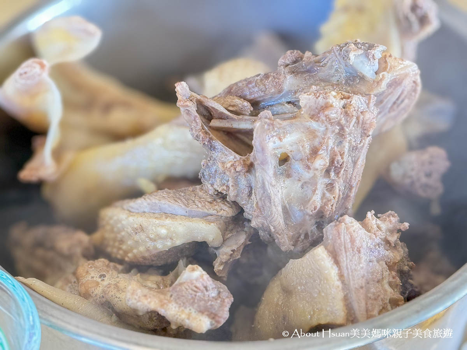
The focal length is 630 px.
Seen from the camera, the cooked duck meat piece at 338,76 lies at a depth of 232 millimeters.
